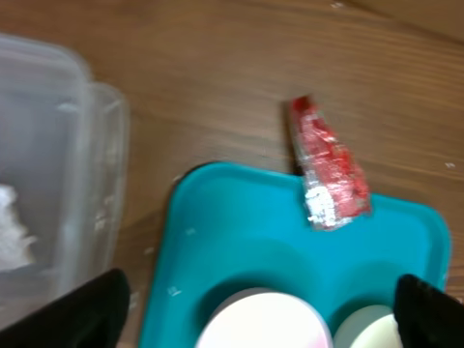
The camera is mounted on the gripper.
For the teal tray near (244, 245), the stationary target, which direction must the red shiny snack wrapper near (335, 185) be moved horizontally in the image? -> left
in the picture, is the teal tray near (244, 245) down or up relative to the red shiny snack wrapper near (335, 185)? -> down
Will the fingertips go beyond the teal tray near (244, 245) if the gripper is pushed forward 72 millimeters? Return a boolean. -> false
Advancing 100 millimeters: do the gripper fingertips pass the red shiny snack wrapper near (335, 185)? Return a boolean. -> false
